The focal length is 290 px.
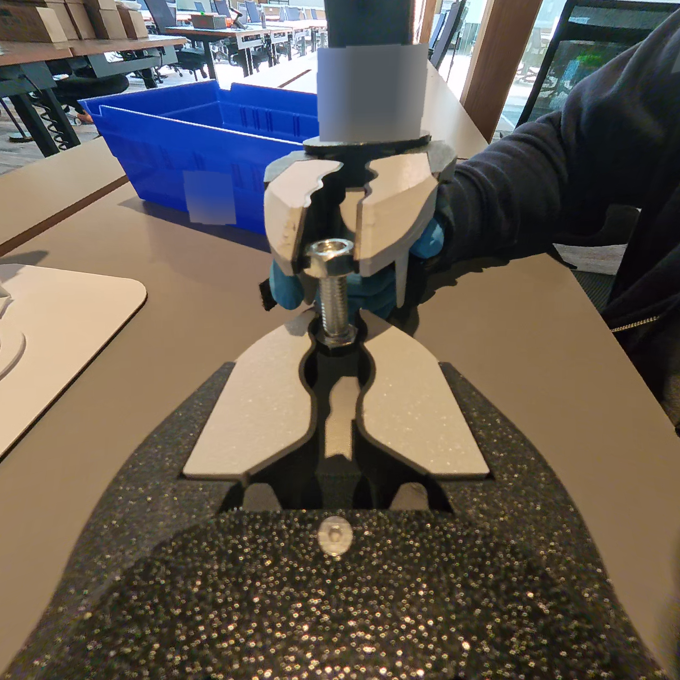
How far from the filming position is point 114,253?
0.302 metres

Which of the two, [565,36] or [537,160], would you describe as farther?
[565,36]

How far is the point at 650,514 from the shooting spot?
0.161m

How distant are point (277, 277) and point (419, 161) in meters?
0.081

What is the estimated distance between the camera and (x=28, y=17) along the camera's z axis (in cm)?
150.5

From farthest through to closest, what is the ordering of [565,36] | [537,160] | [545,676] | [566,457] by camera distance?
[565,36] > [537,160] > [566,457] > [545,676]

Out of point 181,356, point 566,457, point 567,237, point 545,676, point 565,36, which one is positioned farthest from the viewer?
point 565,36

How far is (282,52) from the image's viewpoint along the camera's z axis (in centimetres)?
442.4

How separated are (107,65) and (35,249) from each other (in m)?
2.363

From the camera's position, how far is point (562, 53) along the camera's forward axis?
1.098 metres

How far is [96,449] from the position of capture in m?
0.169

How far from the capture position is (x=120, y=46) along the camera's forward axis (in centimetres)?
171.9

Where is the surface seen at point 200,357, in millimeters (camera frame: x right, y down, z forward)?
(-105, 13, 218)

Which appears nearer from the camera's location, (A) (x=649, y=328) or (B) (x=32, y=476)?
(B) (x=32, y=476)

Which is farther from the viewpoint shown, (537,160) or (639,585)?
(537,160)

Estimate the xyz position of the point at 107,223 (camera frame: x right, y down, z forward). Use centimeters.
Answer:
(-27.5, -13.8, 34.1)

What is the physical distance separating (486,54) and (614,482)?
1.746 metres

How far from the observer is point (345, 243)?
0.313 feet

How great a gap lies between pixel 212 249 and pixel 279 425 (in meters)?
0.297

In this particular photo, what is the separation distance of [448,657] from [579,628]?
19 mm

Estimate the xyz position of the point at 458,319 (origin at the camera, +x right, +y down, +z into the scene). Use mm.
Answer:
(105, -18, 260)

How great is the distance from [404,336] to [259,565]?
0.080 metres

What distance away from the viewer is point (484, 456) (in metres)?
0.066
